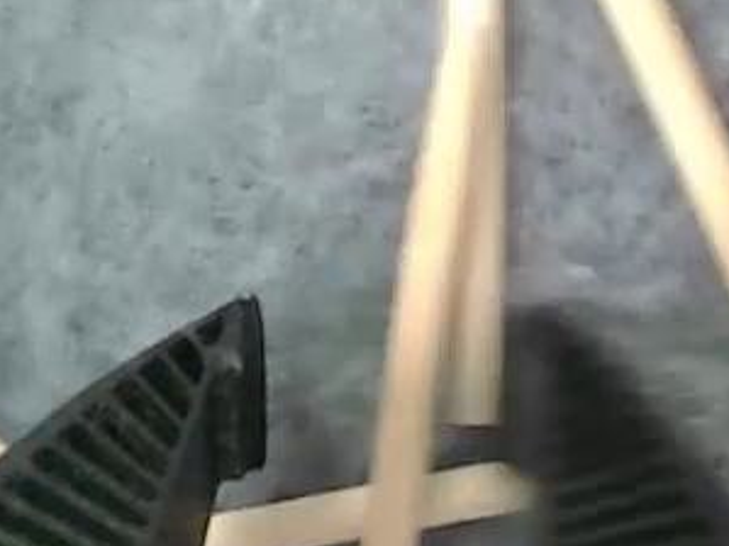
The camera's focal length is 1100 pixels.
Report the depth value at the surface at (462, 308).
13cm
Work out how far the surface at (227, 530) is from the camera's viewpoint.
13cm
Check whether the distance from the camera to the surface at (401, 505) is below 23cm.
yes
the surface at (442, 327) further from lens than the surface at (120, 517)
yes
